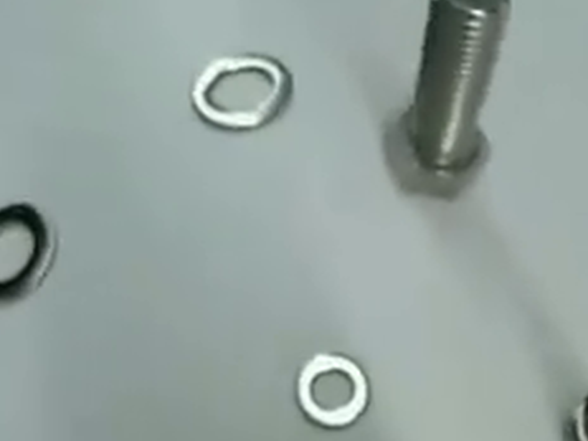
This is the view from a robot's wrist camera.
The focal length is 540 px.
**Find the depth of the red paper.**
not in the image

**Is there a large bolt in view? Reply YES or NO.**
YES

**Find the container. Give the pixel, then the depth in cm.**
not found

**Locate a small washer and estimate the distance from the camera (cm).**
(335, 391), 13.8 cm

